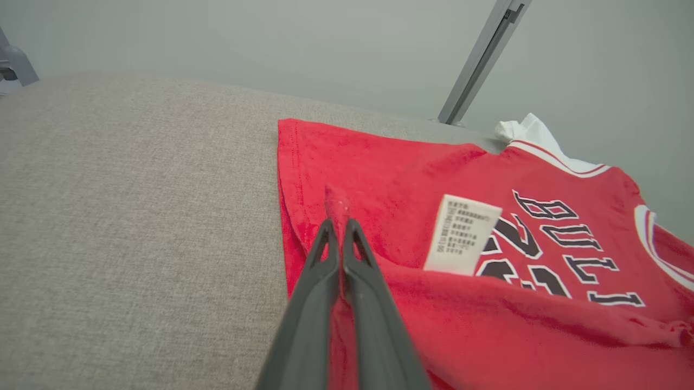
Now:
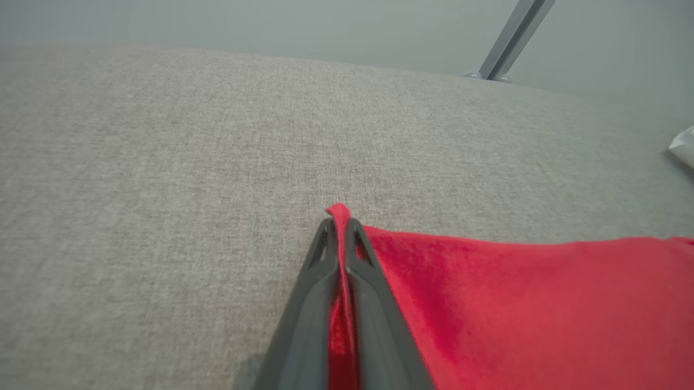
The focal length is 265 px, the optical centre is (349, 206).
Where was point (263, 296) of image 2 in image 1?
[260, 178]
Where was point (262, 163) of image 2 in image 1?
[267, 136]
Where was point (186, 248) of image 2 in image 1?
[230, 159]
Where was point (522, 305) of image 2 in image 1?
[375, 197]
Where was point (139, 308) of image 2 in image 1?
[211, 174]
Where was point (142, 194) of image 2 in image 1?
[212, 140]
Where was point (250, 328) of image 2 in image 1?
[253, 185]
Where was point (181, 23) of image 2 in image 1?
[224, 67]
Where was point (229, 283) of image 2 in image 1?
[247, 172]
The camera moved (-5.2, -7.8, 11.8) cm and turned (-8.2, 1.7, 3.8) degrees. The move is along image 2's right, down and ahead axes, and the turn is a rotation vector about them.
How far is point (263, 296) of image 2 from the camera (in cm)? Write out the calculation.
Match in image 1: (260, 178)
Lens distortion: small
With the camera's turn undone = (260, 178) rotated by (8.2, -1.7, -3.8) degrees = (246, 145)
Parallax in y = 145 - 296 = -151 px
Pixels from centre = 145 - 206 = -61 px
Depth = (focal length · move down - pixels from centre · move ahead) / parallax = (265 · (-7.8) - (-61) · 11.8) / (-151) = (-2067 - (-719.8)) / (-151) = -1347.2 / (-151) = 8.9 cm
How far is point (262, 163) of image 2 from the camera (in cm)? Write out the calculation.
Match in image 1: (267, 136)
Lens distortion: small
With the camera's turn undone = (267, 136) rotated by (8.2, -1.7, -3.8) degrees = (248, 99)
Parallax in y = 99 - 163 = -64 px
Pixels from centre = 99 - 206 = -107 px
Depth = (focal length · move down - pixels from centre · move ahead) / parallax = (265 · (-7.8) - (-107) · 11.8) / (-64) = (-2067 - (-1262.6)) / (-64) = -804.4 / (-64) = 12.6 cm
